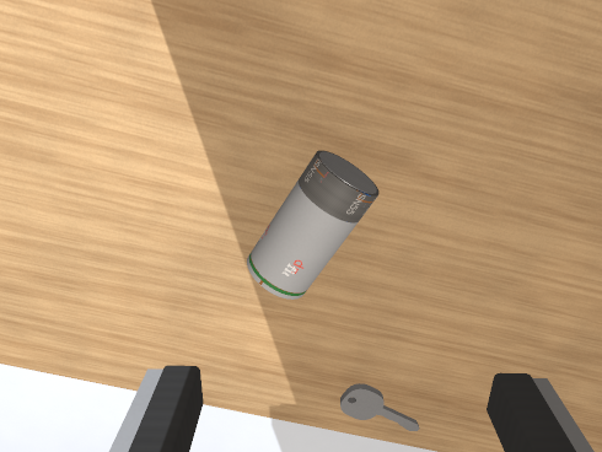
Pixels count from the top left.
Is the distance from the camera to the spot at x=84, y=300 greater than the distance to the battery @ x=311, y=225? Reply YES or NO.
YES
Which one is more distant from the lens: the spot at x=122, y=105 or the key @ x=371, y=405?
The key @ x=371, y=405 is more distant.
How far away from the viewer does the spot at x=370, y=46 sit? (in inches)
It's 5.9 inches away.
